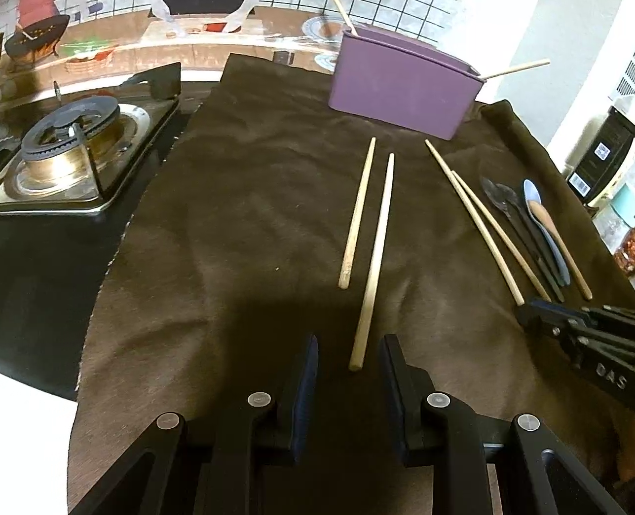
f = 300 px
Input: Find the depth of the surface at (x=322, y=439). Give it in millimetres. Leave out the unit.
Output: 120
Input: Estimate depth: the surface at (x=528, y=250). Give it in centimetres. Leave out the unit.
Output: 24.7
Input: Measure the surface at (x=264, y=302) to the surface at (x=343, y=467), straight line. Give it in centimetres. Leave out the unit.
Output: 9.5
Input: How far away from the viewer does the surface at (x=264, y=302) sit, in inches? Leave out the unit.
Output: 6.4
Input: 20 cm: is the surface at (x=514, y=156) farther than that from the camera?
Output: yep
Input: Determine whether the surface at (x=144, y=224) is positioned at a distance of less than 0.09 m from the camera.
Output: nope
